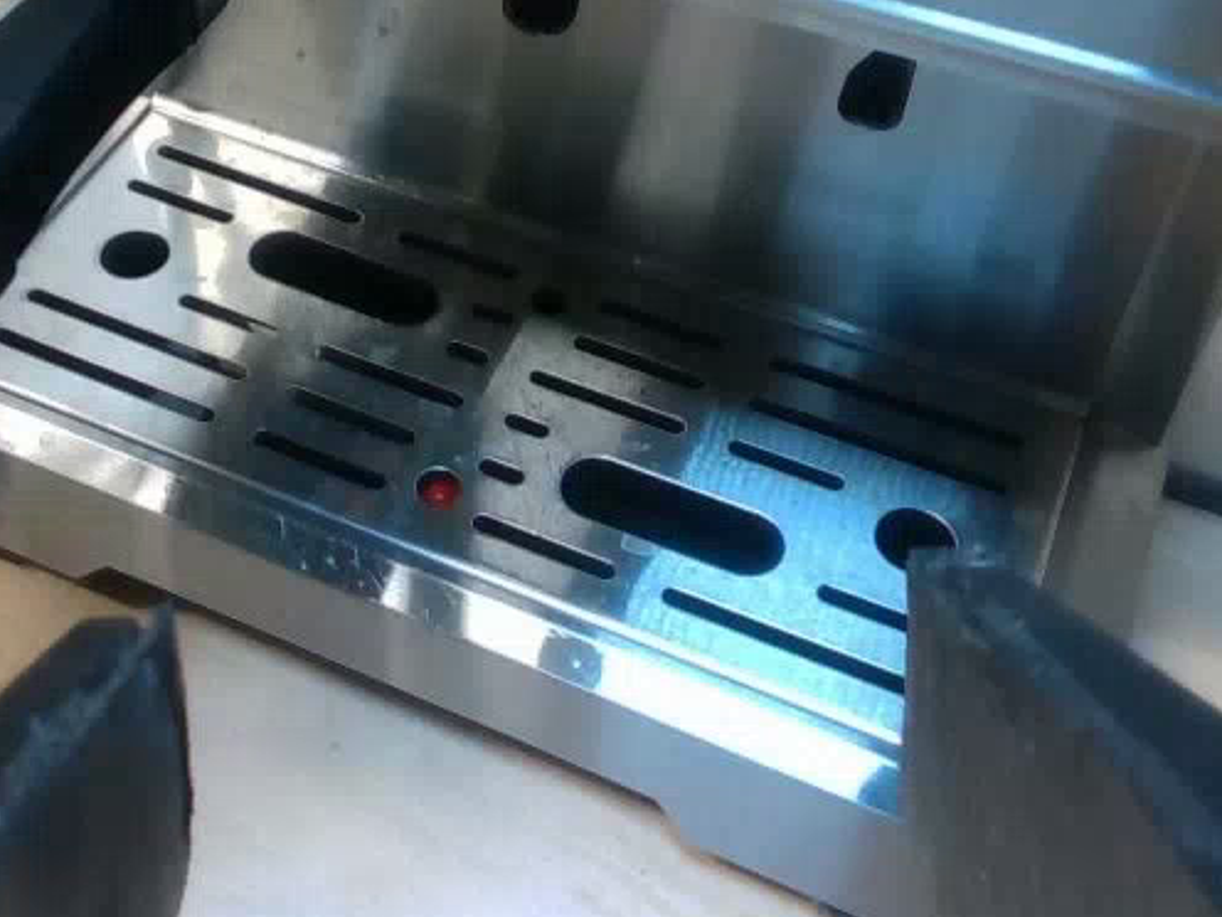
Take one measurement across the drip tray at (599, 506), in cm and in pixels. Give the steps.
Real size: about 13.2 cm
Opposite edges: (380, 680), (544, 236)
Size in pixels = sqrt((544 - 380)^2 + (680 - 236)^2) = 473 px
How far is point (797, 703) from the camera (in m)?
0.332
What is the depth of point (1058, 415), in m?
0.386
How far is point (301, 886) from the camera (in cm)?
36.1
